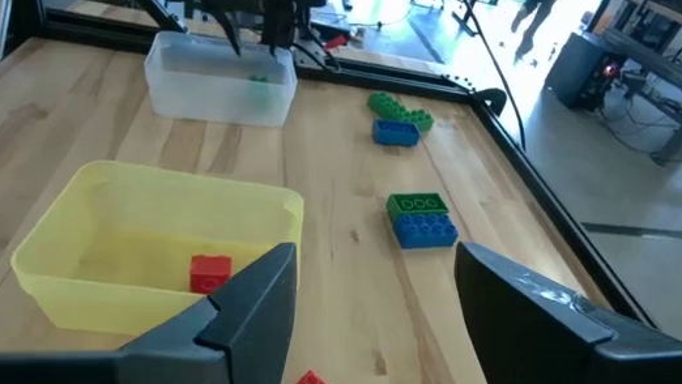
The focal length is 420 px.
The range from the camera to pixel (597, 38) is 3210 millimetres.
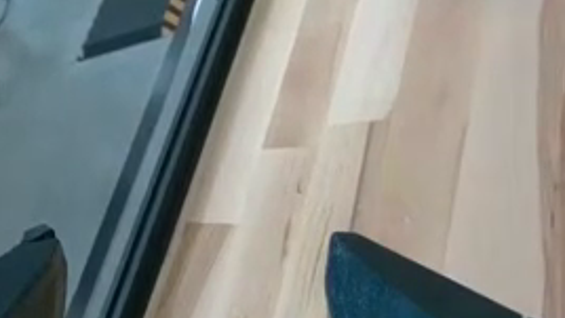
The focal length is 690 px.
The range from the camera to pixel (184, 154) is 478 millimetres.
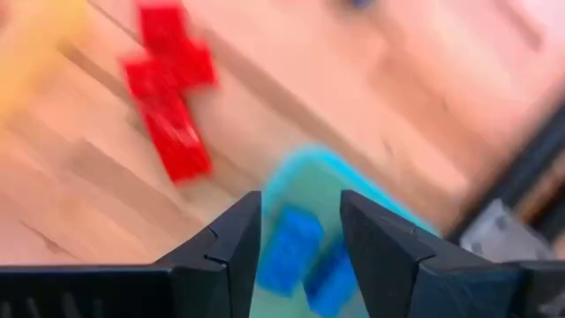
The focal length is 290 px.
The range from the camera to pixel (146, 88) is 210 millimetres.
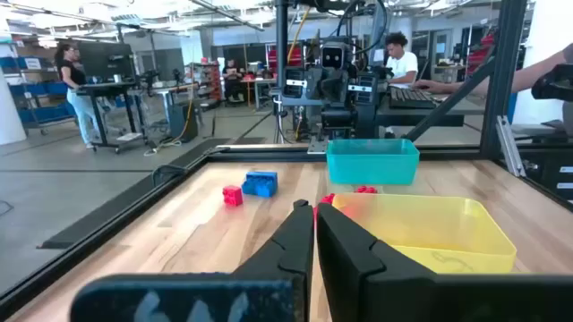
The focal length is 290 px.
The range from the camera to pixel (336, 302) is 78 millimetres.
